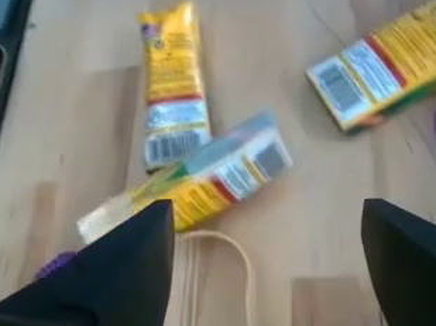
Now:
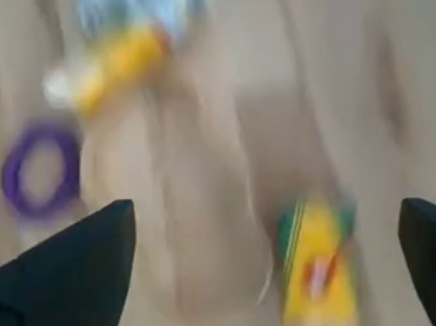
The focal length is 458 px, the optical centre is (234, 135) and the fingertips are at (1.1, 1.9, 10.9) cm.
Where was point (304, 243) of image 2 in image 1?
out of view
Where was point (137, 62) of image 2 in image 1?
[184, 212]
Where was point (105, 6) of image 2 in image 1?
[171, 143]
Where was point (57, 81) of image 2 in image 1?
[93, 219]
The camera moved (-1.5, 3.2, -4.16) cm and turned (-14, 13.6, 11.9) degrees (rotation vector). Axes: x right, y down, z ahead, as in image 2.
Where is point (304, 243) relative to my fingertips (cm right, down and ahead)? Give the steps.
In image 1: out of view, so can't triangulate
Depth ≈ 21.8 cm
Right of the camera = (x − centre x) × depth / focal length = (304 − 234) × 21.8 / 458 = 3.3 cm
Down from the camera = (y − centre y) × depth / focal length = (243 − 135) × 21.8 / 458 = 5.1 cm
From the fingertips = (right, down, depth) − fingertips = (3.3, 5.1, 21.8) − (1.1, 1.9, 10.9) = (2.2, 3.2, 10.9) cm
Between the fingers? no
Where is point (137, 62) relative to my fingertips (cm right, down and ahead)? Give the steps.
In image 1: (184, 212)
Lens distortion: small
With the camera's turn undone = (184, 212) rotated by (14, -13.6, -11.9) degrees = (77, 121)
Parallax in x = 77 − 137 = -60 px
Pixels from centre = 77 − 234 = -157 px
Depth = (focal length × move right − pixels from centre × move ahead) / parallax = (458 × (-1.5) − (-157) × (-4.16)) / (-60) = (-687 − 653.12) / (-60) = -1340.12 / (-60) = 22.3 cm
Right of the camera = (x − centre x) × depth / focal length = (137 − 234) × 22.3 / 458 = -4.7 cm
Down from the camera = (y − centre y) × depth / focal length = (62 − 135) × 22.3 / 458 = -3.6 cm
From the fingertips = (right, down, depth) − fingertips = (-4.7, -3.6, 22.3) − (1.1, 1.9, 10.9) = (-5.8, -5.5, 11.4) cm
Between the fingers? no
